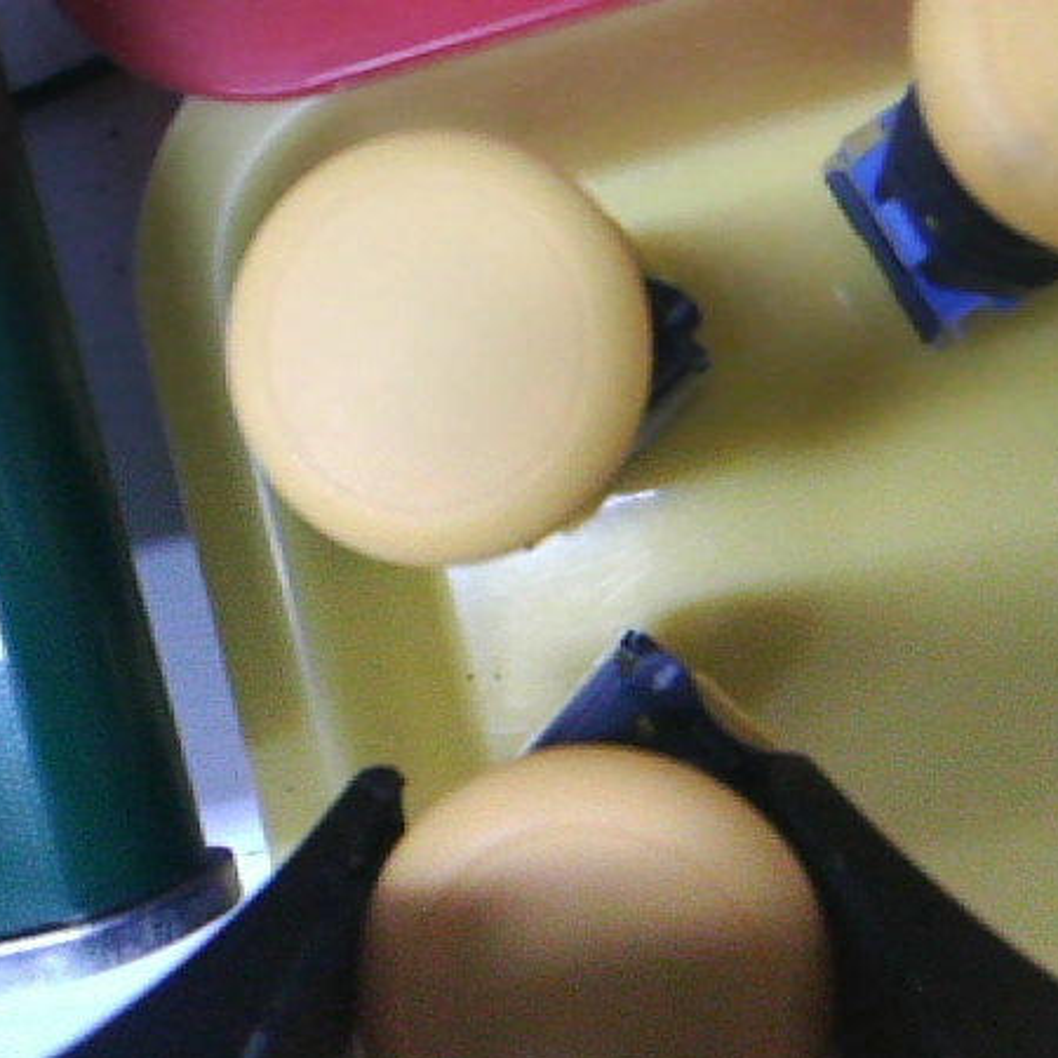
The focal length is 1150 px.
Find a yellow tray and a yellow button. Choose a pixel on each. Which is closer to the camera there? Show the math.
Yellow tray: pixel (1009, 574), depth ≈ 16.8 cm
Yellow button: pixel (438, 318), depth ≈ 9.9 cm
Compare the depths: 9.9 < 16.8
Answer: yellow button
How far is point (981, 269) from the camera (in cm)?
13.5
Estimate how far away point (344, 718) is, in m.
0.16
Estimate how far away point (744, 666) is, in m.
0.17
